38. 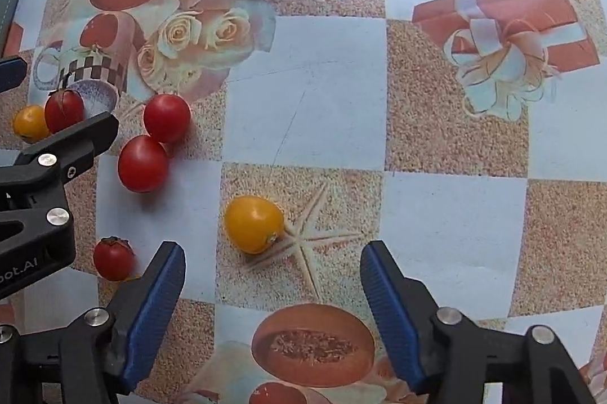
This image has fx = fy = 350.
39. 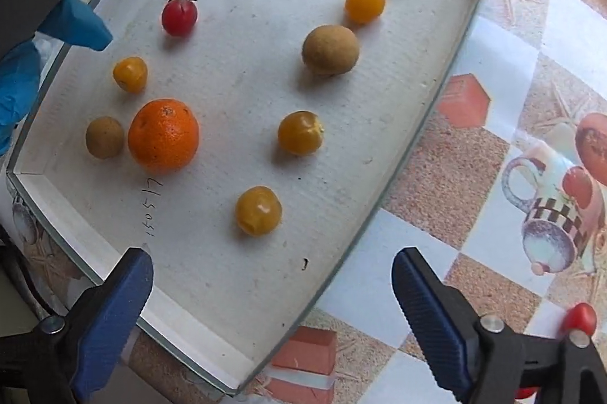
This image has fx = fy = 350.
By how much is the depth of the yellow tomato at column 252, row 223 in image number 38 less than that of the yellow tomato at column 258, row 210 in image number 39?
39mm
